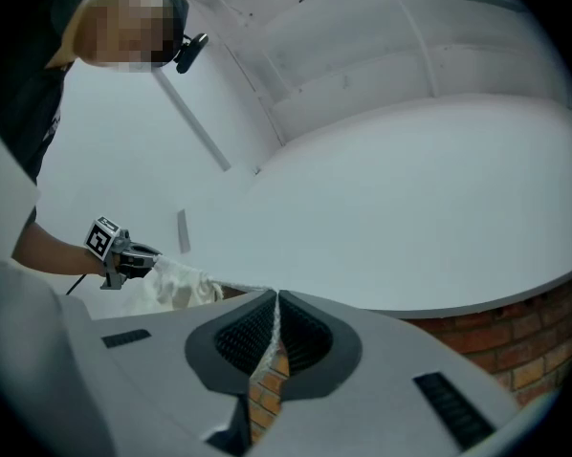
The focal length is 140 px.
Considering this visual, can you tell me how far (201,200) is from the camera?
767mm

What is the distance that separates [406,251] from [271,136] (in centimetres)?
165.2

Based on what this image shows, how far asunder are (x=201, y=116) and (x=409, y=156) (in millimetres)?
1282

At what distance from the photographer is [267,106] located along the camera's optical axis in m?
1.362

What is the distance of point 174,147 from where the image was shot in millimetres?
704

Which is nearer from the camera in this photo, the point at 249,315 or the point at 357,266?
the point at 249,315

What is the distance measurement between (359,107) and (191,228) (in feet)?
5.911

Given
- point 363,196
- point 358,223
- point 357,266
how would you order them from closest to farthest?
point 357,266 → point 358,223 → point 363,196

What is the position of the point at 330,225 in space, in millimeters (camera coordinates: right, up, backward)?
(125, 9, -395)

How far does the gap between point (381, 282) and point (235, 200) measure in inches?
36.48

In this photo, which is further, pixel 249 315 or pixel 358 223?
pixel 358 223

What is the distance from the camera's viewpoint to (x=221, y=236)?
690 millimetres

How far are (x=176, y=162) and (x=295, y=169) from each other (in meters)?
0.754

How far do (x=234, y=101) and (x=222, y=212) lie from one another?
1.130 meters

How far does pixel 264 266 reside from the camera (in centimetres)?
41.4

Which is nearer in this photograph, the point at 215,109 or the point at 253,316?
the point at 253,316

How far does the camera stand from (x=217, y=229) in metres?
0.780

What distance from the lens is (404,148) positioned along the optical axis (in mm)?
448

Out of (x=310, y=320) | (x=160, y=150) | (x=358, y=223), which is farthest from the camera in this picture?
(x=160, y=150)

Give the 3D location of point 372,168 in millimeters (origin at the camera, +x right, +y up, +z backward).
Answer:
(323, 219, -467)

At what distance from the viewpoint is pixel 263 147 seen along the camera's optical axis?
132.4cm

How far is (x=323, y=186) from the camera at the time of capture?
1.788 ft

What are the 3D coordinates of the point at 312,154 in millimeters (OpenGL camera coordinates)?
(176, 487, -876)
